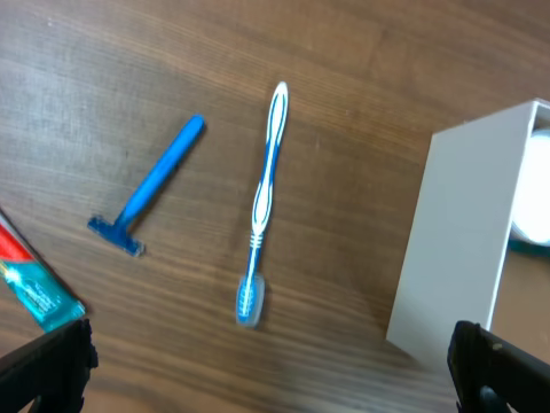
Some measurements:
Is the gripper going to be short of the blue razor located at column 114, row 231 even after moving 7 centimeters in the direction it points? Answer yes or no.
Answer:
yes
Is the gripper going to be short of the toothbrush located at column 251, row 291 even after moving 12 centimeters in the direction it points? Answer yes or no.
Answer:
yes
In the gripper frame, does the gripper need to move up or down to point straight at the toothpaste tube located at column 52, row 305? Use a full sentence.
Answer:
For pointing at the toothpaste tube located at column 52, row 305, the required vertical shift in gripper coordinates is down.
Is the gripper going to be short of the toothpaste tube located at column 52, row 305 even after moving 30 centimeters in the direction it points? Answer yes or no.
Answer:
no
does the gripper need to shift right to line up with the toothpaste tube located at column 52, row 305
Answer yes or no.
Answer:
no
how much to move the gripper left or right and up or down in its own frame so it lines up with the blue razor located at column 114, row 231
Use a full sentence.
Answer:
The in-plane displacement from the gripper axis to the blue razor located at column 114, row 231 amounts to 0.112 meters left and 0.058 meters down.
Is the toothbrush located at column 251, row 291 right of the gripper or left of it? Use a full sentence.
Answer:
With respect to the fingers, the toothbrush located at column 251, row 291 is located on the left.
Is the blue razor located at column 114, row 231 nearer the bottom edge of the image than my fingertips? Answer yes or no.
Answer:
No.
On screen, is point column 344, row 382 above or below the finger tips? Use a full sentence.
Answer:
Point column 344, row 382 appears below the finger tips in the image.
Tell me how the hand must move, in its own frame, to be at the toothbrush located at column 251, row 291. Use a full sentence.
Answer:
Measured from the fingertips in the gripper's frame, the toothbrush located at column 251, row 291 lies 0.015 meters left, 0.103 meters down and 0.147 meters forward.
